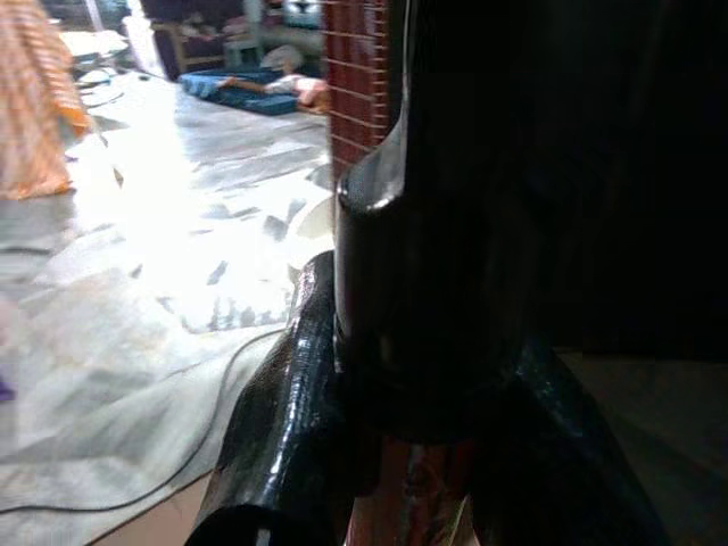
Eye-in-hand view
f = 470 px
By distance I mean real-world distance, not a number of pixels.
Going straight from the point at column 172, row 374 to the point at column 157, row 451 covers 22 centimeters.
The camera is separated from the point at column 172, row 374 by 118 centimeters.
The scene depth at the point at column 75, row 431 is 105 centimeters.
The photo places the point at column 156, row 405 at a depth of 111 centimeters.
The distance from the camera to the point at column 390, row 526 comes out to 7 centimeters.
